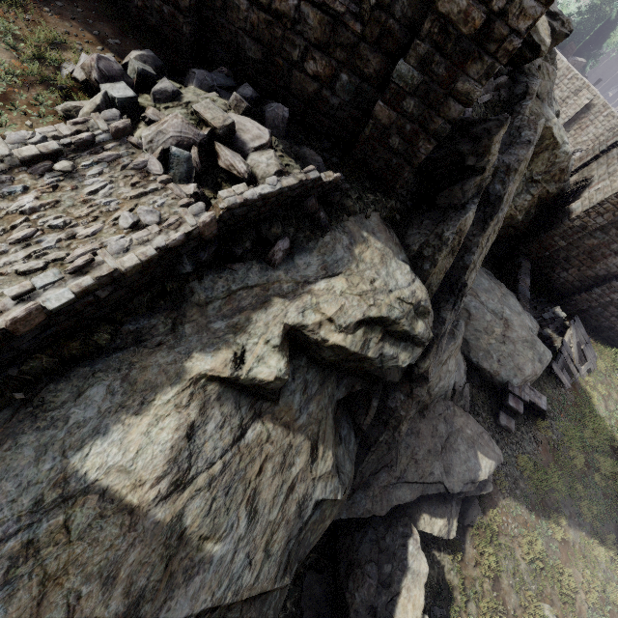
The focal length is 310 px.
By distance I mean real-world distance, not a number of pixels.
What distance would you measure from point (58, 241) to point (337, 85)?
17.8 ft

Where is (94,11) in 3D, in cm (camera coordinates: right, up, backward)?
(-405, 561, -582)

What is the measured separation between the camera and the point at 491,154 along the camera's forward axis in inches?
295

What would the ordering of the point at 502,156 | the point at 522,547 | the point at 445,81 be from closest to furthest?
the point at 445,81 → the point at 502,156 → the point at 522,547

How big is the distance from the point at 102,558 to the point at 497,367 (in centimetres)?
1562

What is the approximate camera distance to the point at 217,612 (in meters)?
3.67

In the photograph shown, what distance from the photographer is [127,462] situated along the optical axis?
3.36m

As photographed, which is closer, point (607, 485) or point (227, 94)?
point (227, 94)

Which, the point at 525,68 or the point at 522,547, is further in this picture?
the point at 525,68

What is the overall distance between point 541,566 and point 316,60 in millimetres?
17193

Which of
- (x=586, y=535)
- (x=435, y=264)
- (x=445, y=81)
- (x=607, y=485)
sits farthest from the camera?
(x=607, y=485)

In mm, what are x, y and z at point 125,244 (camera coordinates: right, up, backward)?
(-2107, 735, -3539)

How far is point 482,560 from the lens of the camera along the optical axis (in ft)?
34.0

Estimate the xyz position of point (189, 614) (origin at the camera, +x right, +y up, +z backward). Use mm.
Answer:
(-1312, -3361, -3398)

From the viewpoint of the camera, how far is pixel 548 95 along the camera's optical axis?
14789mm

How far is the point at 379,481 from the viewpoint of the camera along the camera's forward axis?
27.9ft

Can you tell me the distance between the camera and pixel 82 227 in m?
3.53

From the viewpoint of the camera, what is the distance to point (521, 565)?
11.2 m

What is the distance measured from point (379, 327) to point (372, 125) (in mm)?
3849

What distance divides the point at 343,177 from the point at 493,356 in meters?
12.6

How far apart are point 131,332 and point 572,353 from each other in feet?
72.6

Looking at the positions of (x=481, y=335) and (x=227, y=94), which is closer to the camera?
(x=227, y=94)

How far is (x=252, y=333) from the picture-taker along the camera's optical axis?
15.0 feet
